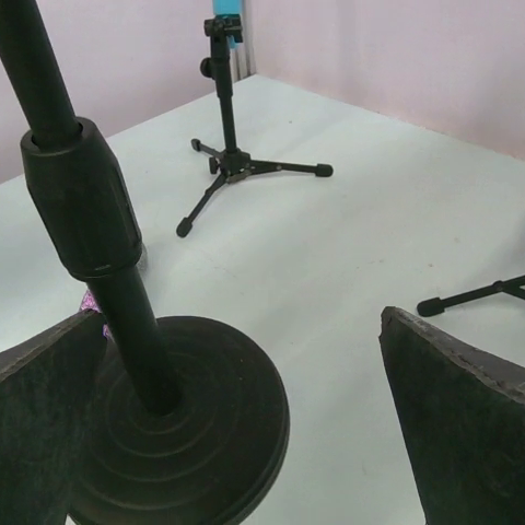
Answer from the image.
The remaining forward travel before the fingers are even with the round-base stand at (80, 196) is 0.3 inches.
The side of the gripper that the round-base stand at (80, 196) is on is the left.
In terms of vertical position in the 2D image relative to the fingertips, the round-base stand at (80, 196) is further up.
